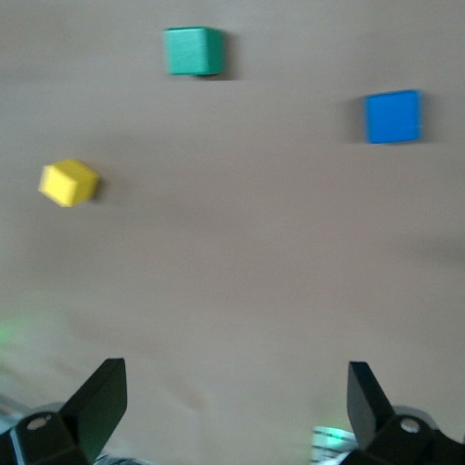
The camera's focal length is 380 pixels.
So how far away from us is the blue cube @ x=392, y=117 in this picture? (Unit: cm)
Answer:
Approx. 39 cm
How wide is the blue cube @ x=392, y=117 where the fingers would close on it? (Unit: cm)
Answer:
Approx. 6 cm
